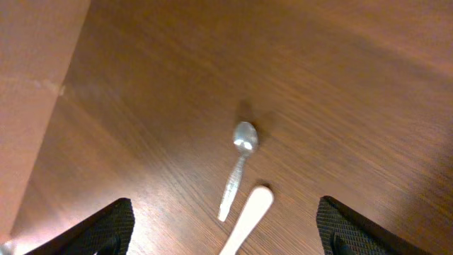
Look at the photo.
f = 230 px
[request] Lateral offset, tool tip to the metal spoon at (245,137)?
1. right by 2.1 cm 2. left by 2.1 cm
[reply] 1
[request] Lateral offset, tool tip to the white utensil handle?
1. right by 3.8 cm 2. left by 3.8 cm
[reply] 1
[request] Estimate how much forward motion is left before the fingertips draw even with the white utensil handle.
1. 23.5 cm 2. 12.9 cm
[reply] 2
[request] Still short of the metal spoon at (245,137) after the jaws advance 30 cm straight ahead?
1. No 2. Yes
[reply] 1
